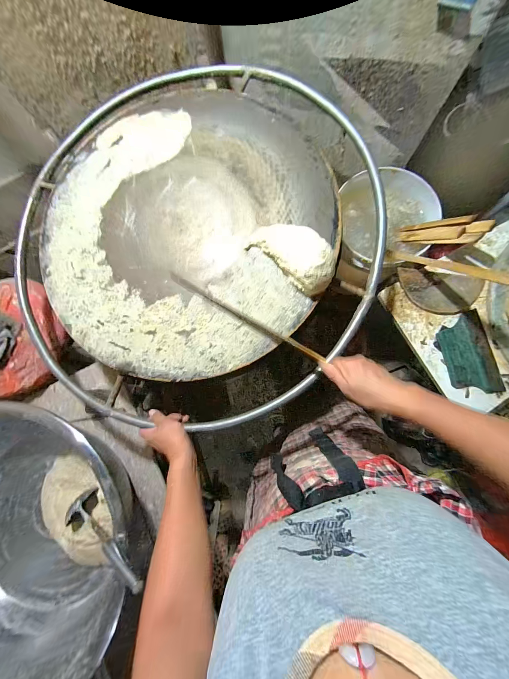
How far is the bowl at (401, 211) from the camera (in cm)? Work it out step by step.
Endpoints: (342, 217), (442, 217)
Actual size ~ 28.9 cm
Size in pixels = 442 - 342 = 100 px
Focal length ~ 250 px
Distance = focal length * actual size / size in pixels = 250 * 28.9 / 100 = 72.2 cm
